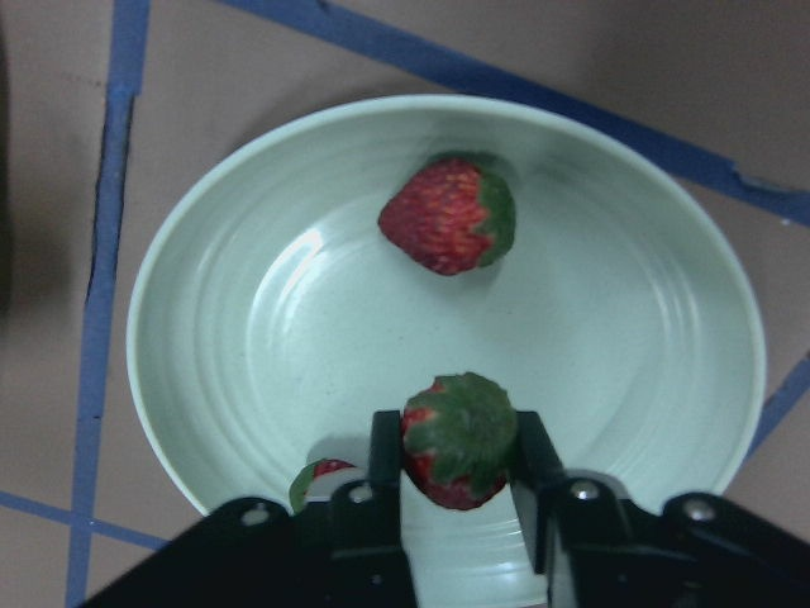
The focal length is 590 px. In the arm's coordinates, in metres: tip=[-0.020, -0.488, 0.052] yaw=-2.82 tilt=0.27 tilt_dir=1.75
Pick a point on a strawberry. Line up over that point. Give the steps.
Strawberry: pixel (460, 441)
Going straight down, the gripper lands at: (458, 445)
Offset right in the picture ~ -0.001 m
Offset up in the picture ~ 0.020 m
Picture right, in the arm's axes = (cos(yaw), sin(yaw)) = (cos(-2.82), sin(-2.82)) = (-0.949, -0.316)
Picture up, in the arm's axes = (-sin(yaw), cos(yaw)) = (0.316, -0.949)
Move = offset right * picture right + offset up * picture up = -0.001 * (-0.949, -0.316) + 0.020 * (0.316, -0.949) = (0.007, -0.019) m
New position = tip + move = (-0.020, -0.488) + (0.007, -0.019) = (-0.013, -0.507) m
Distance to move = sqrt(0.007**2 + (-0.019)**2) = 0.02025 m
Already lined up (within 0.02 m)? 0.02025 >= 0.02, so no
